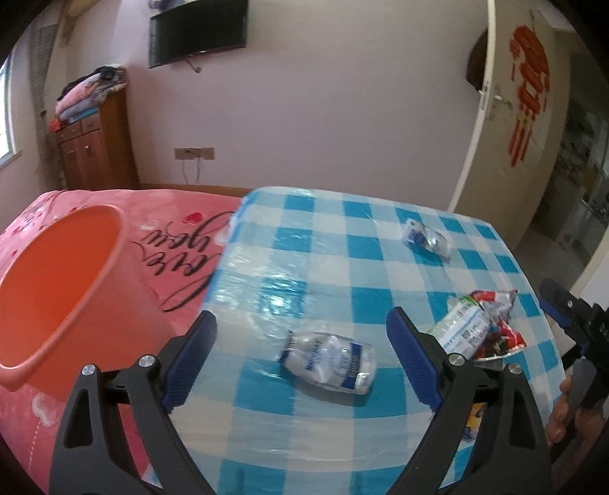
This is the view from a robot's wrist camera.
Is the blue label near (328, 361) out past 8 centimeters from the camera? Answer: yes
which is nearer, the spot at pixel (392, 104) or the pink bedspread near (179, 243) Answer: the pink bedspread near (179, 243)
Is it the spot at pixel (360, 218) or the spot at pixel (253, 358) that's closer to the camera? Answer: the spot at pixel (253, 358)
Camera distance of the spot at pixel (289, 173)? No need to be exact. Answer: roughly 150 centimeters
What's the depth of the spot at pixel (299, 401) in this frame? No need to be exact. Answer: roughly 19 centimeters
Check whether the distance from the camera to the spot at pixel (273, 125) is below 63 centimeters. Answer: no
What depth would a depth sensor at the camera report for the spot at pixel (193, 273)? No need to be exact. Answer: roughly 43 centimeters
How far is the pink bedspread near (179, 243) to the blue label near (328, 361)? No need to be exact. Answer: roughly 44 centimeters
